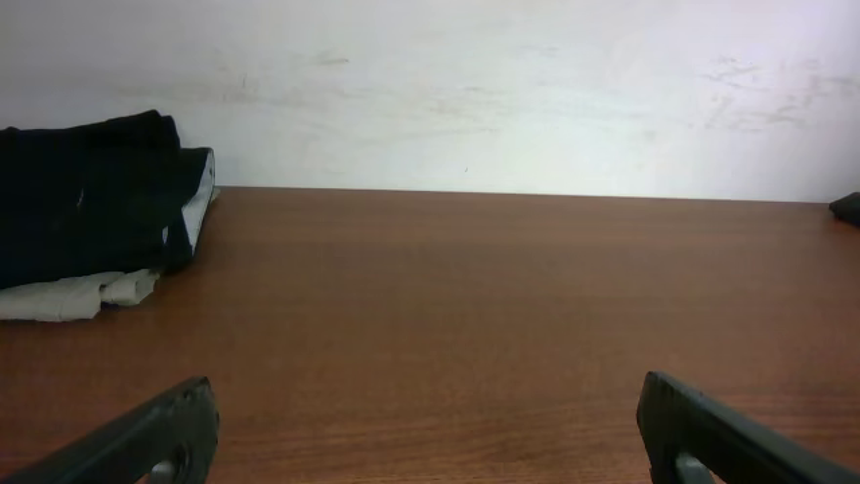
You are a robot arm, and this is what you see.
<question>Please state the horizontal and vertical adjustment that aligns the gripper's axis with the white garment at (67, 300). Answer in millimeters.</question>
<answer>Left: 289 mm; down: 119 mm.</answer>
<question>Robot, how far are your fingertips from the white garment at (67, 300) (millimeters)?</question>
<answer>379 mm.</answer>
